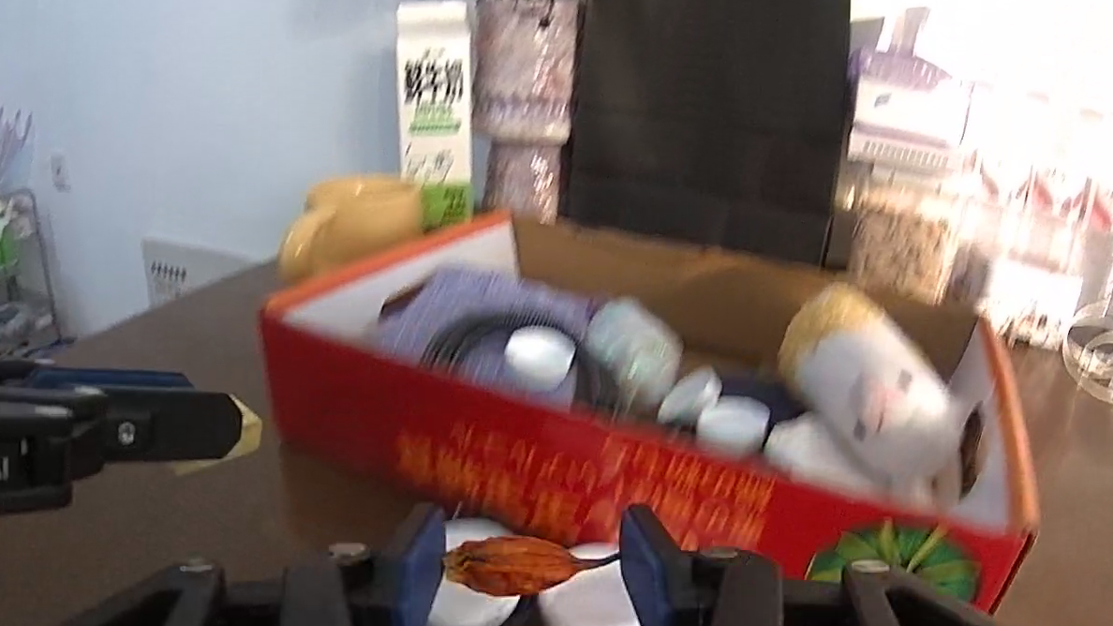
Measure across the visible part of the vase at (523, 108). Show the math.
Actual size ≈ 9.7 cm
Opposite edges: (473, 106), (570, 111)
Size in pixels = √((570 - 473)² + (111 - 106)²) = 97 px
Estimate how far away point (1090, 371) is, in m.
0.434
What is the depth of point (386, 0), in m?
0.813
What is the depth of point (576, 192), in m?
0.673
